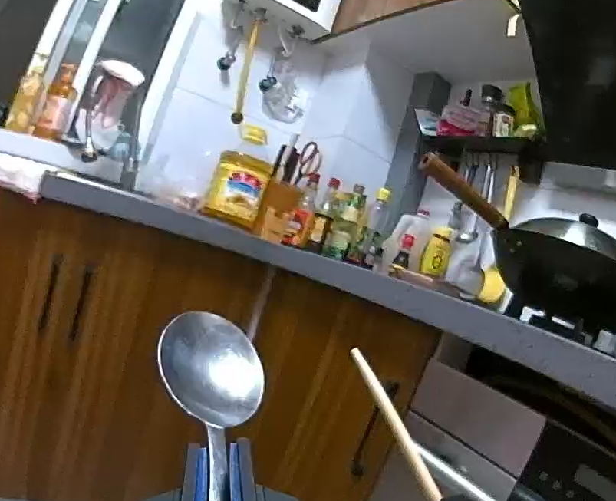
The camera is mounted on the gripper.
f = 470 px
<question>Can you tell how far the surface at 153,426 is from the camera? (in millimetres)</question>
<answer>927 millimetres</answer>
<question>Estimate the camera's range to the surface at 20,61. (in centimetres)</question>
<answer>123.6 centimetres</answer>
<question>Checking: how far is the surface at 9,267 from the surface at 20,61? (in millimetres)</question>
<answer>905 millimetres</answer>
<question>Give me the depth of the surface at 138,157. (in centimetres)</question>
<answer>131.5 centimetres</answer>
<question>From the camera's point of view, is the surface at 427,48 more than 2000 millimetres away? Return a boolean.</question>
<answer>false</answer>
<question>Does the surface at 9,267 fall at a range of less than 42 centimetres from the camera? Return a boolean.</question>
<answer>false</answer>
